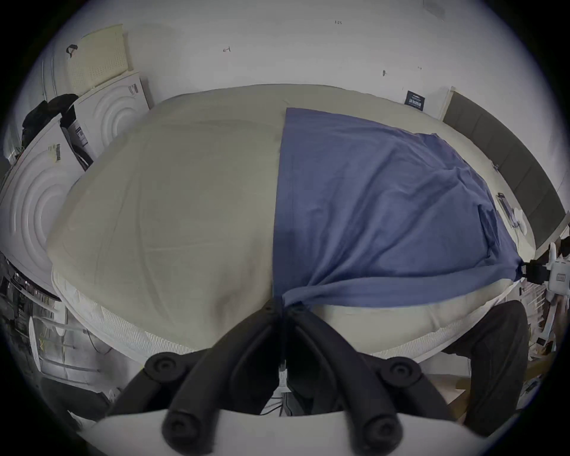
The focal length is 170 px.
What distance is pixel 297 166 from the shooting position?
234 millimetres

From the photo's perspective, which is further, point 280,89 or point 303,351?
point 280,89

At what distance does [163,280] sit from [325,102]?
64.6 cm

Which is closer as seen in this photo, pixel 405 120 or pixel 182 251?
pixel 182 251

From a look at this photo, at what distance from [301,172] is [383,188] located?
122 mm

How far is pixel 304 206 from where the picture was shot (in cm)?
19.5

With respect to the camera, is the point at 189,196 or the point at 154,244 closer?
the point at 154,244

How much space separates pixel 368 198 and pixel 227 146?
247 millimetres

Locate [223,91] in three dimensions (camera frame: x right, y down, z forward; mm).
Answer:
(-322, -707, 641)

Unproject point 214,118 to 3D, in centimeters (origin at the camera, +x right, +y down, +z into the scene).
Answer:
(-18.6, -28.8, 35.5)

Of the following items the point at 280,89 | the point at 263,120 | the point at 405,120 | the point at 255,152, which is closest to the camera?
the point at 255,152

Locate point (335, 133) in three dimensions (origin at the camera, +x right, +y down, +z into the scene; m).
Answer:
(0.098, -0.188, 0.290)

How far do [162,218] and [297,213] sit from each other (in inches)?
6.98

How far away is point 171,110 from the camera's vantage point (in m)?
0.49

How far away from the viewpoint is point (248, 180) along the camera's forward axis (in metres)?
0.22

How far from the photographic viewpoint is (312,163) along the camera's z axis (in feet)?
0.78

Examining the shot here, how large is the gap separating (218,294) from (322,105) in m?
0.57

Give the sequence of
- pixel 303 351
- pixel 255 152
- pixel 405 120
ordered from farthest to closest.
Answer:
1. pixel 405 120
2. pixel 255 152
3. pixel 303 351

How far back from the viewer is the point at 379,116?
433 mm

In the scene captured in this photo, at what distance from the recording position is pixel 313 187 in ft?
0.69

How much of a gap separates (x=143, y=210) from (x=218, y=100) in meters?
0.55

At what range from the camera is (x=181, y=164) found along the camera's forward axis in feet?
0.80

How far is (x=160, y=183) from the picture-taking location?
0.731ft
